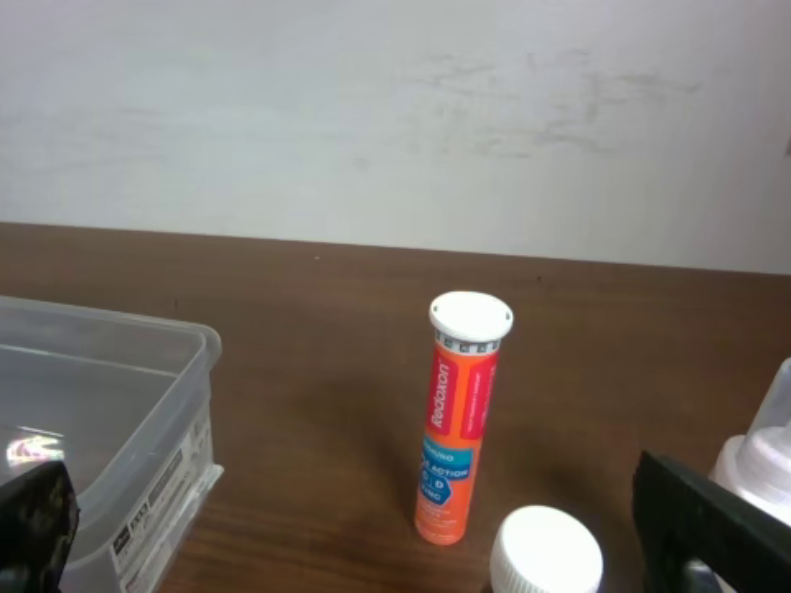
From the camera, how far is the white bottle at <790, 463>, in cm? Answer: 18.1
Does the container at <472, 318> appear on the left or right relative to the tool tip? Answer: right
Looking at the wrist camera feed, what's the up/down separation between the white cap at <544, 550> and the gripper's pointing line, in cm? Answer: down 5.8
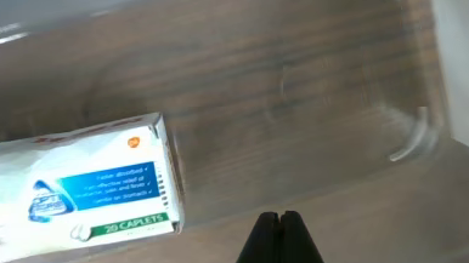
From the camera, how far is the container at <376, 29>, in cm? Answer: 19.2
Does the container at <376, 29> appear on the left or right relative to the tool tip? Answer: right
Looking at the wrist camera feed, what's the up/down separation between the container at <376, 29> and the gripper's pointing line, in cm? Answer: up 1.6
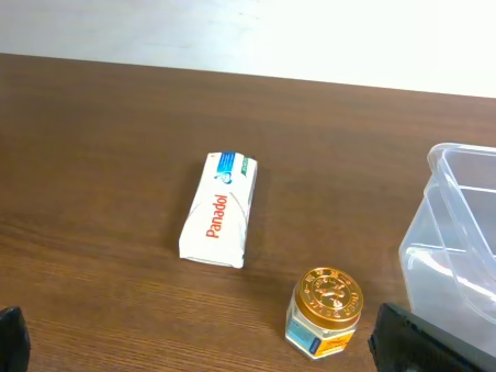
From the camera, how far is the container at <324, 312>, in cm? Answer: 20.6
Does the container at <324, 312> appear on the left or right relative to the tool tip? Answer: right
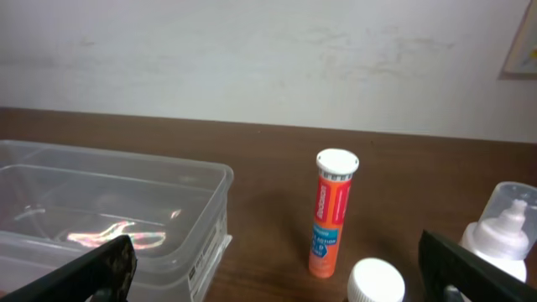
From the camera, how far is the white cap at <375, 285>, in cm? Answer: 14.9
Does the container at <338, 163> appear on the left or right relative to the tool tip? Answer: right
